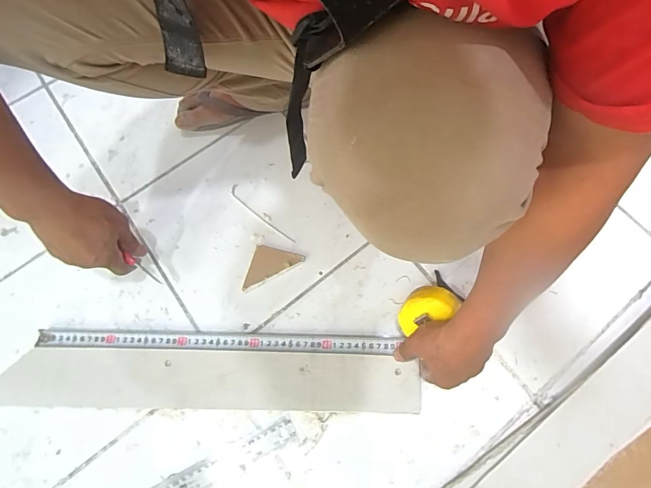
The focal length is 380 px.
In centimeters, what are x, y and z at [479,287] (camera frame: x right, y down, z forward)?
(15.3, 4.2, 36.2)

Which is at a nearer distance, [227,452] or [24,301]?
[227,452]

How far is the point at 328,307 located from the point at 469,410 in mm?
225

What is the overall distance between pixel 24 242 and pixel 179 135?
0.279 meters

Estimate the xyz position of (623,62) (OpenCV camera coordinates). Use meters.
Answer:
(0.164, -0.100, 0.186)

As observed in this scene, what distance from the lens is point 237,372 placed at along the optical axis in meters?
0.513

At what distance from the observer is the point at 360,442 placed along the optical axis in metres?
0.488

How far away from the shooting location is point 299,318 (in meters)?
0.538

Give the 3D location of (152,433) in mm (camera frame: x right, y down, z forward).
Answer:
(-215, 238, 521)

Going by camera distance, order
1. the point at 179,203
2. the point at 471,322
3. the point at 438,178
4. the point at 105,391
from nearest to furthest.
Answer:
1. the point at 438,178
2. the point at 471,322
3. the point at 105,391
4. the point at 179,203

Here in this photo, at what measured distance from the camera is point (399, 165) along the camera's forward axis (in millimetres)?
186

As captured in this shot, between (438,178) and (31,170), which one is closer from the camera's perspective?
(438,178)

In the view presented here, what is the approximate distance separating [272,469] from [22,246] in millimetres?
493

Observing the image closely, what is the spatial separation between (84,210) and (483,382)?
52.5 cm

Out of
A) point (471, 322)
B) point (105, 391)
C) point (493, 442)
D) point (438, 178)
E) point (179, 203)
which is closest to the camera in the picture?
point (438, 178)

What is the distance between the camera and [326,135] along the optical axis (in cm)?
21.6

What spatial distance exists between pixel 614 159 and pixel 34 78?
2.834 feet

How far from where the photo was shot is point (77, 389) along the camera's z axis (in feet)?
1.762

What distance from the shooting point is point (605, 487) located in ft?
1.438

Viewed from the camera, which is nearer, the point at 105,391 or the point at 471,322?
the point at 471,322

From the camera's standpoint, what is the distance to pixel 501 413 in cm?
47.4

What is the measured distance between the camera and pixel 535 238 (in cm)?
29.7

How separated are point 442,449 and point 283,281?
0.978ft
